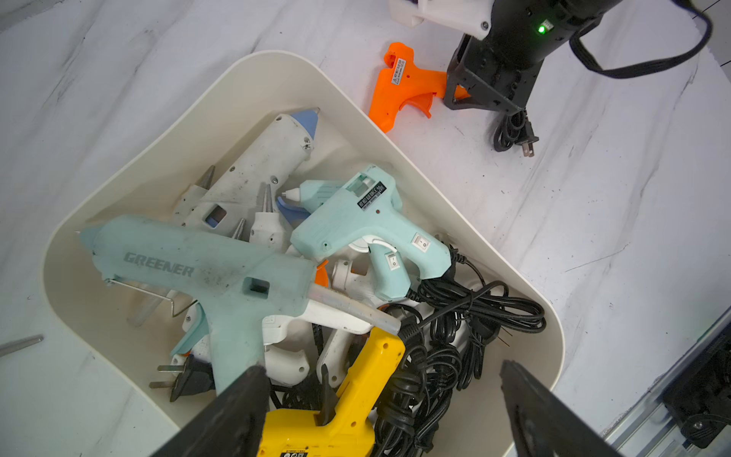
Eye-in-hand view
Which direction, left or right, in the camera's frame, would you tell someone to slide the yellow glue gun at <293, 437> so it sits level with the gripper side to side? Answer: right
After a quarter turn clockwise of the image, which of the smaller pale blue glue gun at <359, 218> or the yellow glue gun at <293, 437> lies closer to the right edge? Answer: the smaller pale blue glue gun
